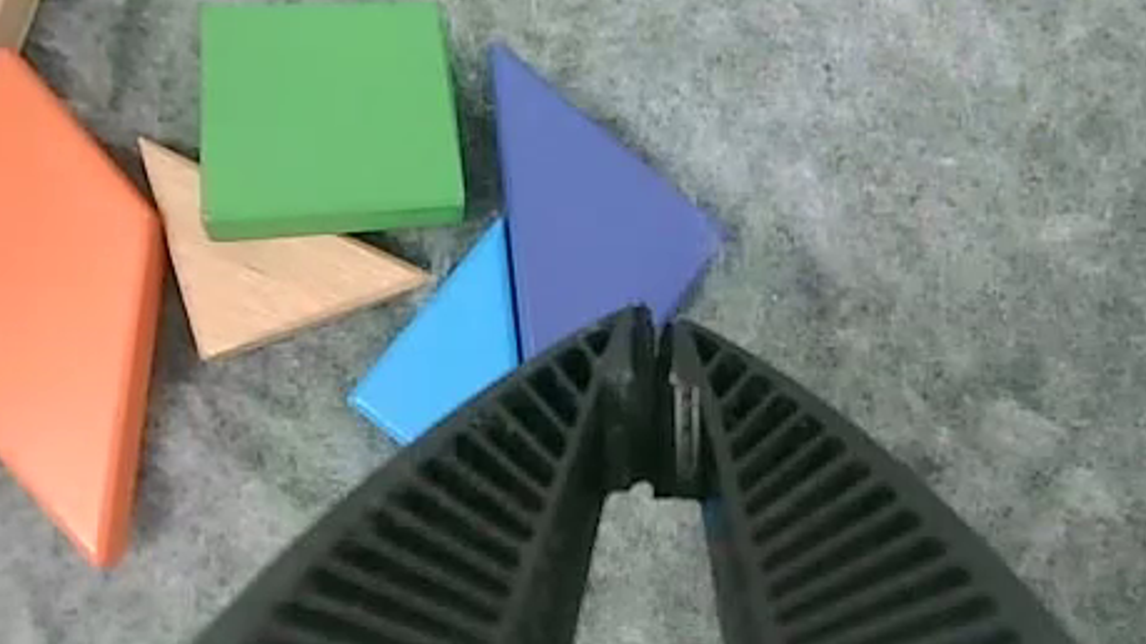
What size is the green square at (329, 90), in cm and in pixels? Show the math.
Real size ≈ 3.5 cm
Edges: (328, 3), (333, 230)
Size in pixels = sqrt((333 - 328)^2 + (230 - 3)^2) = 227 px
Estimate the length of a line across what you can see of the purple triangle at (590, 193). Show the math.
Real size ≈ 2.6 cm
Edges: (504, 202), (673, 185)
Size in pixels = sqrt((673 - 504)^2 + (202 - 185)^2) = 170 px
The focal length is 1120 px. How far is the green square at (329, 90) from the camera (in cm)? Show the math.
Depth = focal length * real size / size in pixels = 1120 * 3.5 / 227 = 17.3 cm
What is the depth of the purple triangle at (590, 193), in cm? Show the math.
Depth = focal length * real size / size in pixels = 1120 * 2.6 / 170 = 17.1 cm
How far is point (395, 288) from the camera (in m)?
0.165
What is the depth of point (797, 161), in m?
0.188
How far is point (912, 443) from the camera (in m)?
0.180
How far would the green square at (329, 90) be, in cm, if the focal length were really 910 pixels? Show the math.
Depth = focal length * real size / size in pixels = 910 * 3.5 / 227 = 14.0 cm
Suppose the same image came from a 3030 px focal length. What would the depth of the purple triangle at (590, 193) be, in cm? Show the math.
Depth = focal length * real size / size in pixels = 3030 * 2.6 / 170 = 46.3 cm
